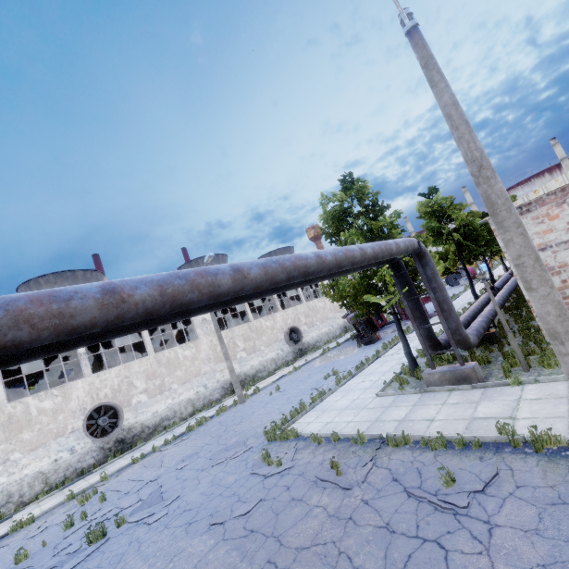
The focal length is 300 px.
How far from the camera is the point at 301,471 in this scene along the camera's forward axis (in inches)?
335

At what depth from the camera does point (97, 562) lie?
779 cm

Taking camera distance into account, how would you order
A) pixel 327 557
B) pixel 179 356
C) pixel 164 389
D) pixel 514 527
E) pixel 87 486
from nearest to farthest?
pixel 514 527 < pixel 327 557 < pixel 87 486 < pixel 164 389 < pixel 179 356

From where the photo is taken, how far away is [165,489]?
426 inches

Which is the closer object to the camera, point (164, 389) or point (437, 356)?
point (437, 356)

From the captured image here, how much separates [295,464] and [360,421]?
275 centimetres

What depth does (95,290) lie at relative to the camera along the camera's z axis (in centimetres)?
338

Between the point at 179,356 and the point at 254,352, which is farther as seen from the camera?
the point at 254,352

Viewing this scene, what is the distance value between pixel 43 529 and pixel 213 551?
962cm

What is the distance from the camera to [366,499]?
635 centimetres

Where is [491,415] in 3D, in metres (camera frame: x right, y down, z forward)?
(5.30, 3.37, 7.60)

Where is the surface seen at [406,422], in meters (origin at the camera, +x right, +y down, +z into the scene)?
(3.71, 4.20, 9.02)

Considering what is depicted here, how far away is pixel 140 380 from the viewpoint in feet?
68.3

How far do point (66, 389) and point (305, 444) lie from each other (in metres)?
16.2

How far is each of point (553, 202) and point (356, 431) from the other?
9.89 metres

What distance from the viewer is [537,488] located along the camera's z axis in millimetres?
5050

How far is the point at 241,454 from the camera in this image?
11377mm

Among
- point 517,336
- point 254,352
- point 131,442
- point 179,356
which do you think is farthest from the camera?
point 254,352

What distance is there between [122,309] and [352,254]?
17.4ft

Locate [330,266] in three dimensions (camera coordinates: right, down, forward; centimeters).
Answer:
(104, -39, 665)

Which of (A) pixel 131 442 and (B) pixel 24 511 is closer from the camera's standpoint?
(B) pixel 24 511

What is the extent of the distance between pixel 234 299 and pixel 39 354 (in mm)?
3086

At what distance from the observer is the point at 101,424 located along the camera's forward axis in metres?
18.0
